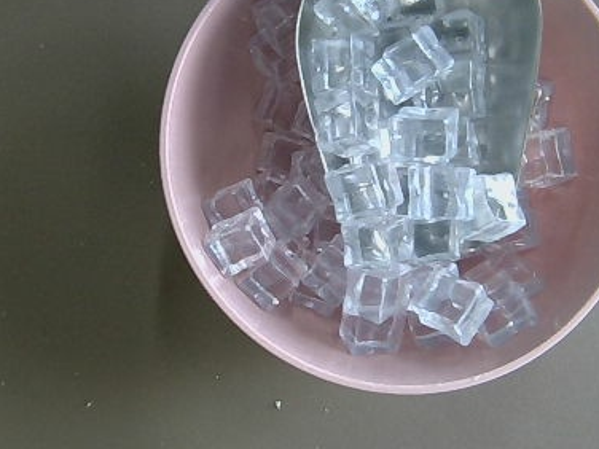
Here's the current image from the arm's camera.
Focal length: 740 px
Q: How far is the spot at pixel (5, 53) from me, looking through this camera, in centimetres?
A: 38.4
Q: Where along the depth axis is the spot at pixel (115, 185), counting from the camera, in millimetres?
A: 385
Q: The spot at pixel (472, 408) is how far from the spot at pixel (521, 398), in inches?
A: 1.1
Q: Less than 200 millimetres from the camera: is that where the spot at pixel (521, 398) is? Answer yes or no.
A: No.
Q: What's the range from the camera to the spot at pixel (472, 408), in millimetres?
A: 396
